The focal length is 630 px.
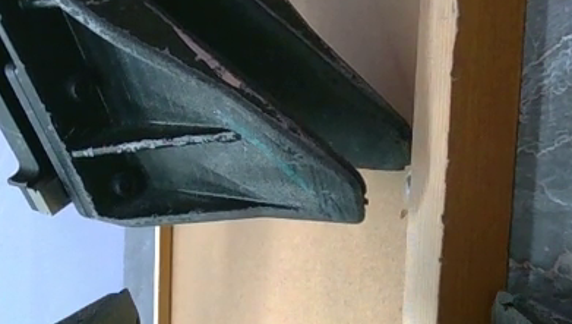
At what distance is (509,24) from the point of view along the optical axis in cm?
15.0

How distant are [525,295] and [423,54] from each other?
6.3 centimetres

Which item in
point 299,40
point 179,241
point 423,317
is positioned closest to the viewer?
point 423,317

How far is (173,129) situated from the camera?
0.539ft

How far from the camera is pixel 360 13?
20.6 centimetres

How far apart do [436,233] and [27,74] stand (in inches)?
4.20

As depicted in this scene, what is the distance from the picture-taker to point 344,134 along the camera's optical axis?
174 mm

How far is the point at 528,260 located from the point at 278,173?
6.3cm

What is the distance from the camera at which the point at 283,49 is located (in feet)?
0.563

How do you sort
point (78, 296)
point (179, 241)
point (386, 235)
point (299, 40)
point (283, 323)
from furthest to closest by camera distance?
point (78, 296)
point (179, 241)
point (283, 323)
point (386, 235)
point (299, 40)

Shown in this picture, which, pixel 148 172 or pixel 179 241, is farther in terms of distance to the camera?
pixel 179 241

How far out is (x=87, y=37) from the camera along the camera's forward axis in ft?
0.546

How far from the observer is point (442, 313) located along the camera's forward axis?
0.144 meters

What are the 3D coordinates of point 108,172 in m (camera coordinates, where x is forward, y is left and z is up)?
(0.178, 0.049, -0.003)

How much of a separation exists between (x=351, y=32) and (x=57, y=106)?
9.5 centimetres

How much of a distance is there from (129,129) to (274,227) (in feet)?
0.383

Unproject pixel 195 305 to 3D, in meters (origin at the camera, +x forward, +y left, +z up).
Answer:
(0.389, 0.056, -0.089)

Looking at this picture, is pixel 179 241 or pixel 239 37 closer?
pixel 239 37

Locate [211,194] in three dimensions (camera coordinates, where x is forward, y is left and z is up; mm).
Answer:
(173, 20, -9)

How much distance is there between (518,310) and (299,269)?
0.432 ft

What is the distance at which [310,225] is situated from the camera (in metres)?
0.243

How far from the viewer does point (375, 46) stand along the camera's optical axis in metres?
0.196

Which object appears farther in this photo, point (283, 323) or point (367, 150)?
point (283, 323)
